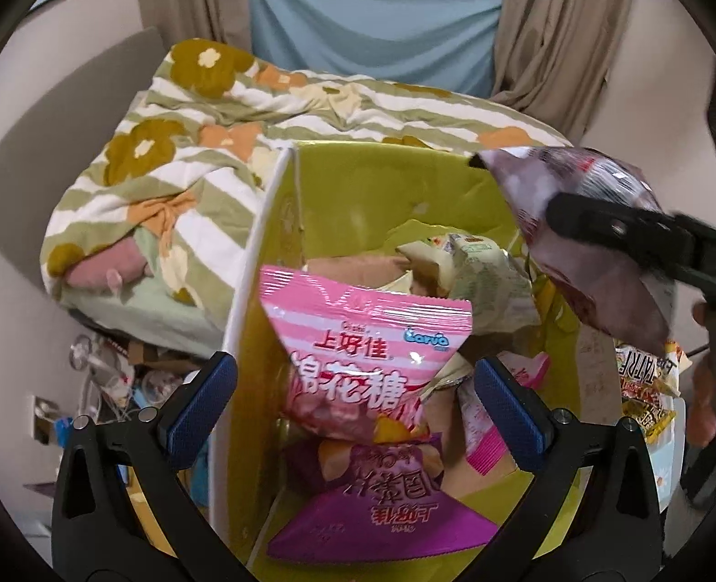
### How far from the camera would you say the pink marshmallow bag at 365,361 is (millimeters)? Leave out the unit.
141

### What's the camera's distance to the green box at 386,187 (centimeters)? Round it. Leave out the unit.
24

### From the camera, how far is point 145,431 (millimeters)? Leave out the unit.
55

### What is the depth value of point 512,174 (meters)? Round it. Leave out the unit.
0.12

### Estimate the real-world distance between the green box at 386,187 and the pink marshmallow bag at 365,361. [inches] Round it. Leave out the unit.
6

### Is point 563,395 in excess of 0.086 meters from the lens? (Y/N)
Y

